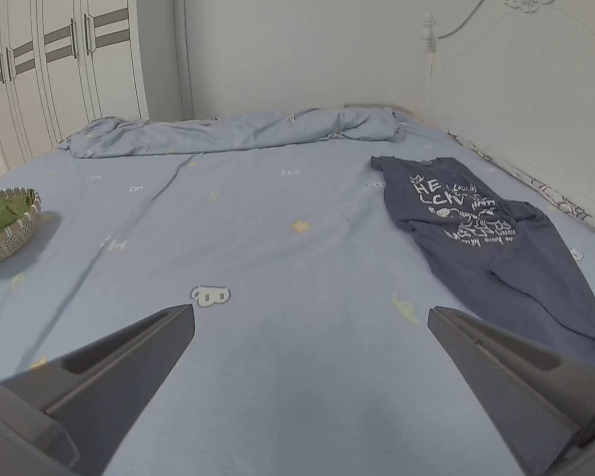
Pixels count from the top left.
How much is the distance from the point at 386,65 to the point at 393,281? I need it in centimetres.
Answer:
Somewhere around 176.7 cm.
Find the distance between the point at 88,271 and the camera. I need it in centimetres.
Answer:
34.8 cm from the camera.
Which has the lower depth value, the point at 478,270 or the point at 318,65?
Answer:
The point at 478,270, I think.
